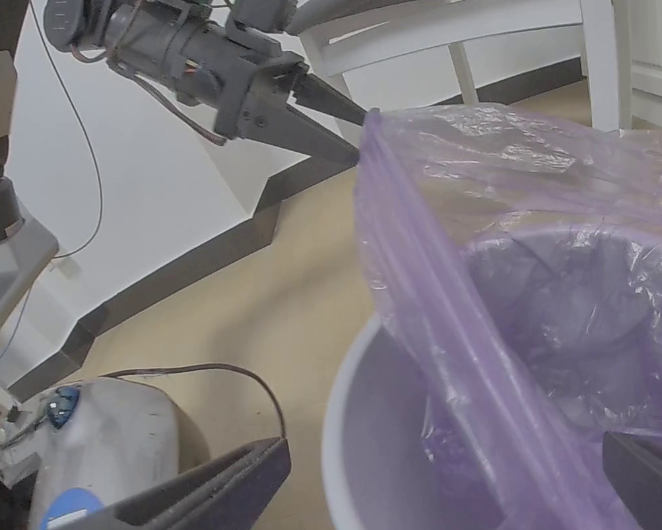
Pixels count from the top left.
Is it the surface at 274,251 or the surface at 343,478 that's farther from the camera?
=> the surface at 274,251
I'm wondering how far the surface at 580,39 is from the surface at 280,239.
=> 121.9 cm
From the surface at 274,251, how far is the surface at 645,475?
=> 91.1 cm
Now find how far the surface at 209,202 is from the surface at 318,47.
=> 59.9 cm
distance from camera to the surface at 209,202?
=> 90.7 cm
